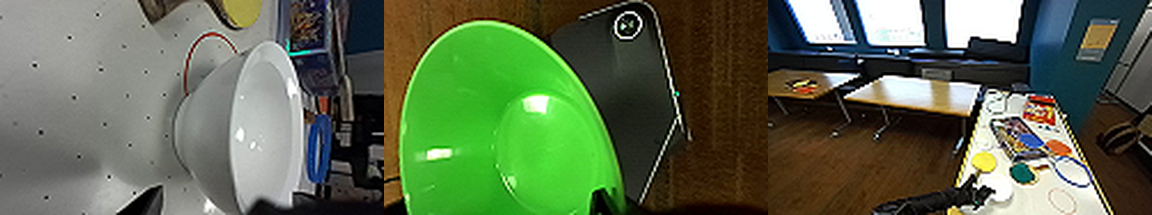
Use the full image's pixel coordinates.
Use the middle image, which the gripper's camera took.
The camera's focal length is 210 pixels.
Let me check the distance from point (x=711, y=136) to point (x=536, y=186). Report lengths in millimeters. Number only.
630
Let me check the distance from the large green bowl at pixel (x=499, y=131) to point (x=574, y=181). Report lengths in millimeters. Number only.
79
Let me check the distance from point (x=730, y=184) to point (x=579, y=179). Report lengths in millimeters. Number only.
670
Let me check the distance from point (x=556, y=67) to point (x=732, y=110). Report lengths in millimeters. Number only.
663
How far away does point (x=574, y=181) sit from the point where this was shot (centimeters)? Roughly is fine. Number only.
15
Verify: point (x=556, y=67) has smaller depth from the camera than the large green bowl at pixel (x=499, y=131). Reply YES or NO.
YES.
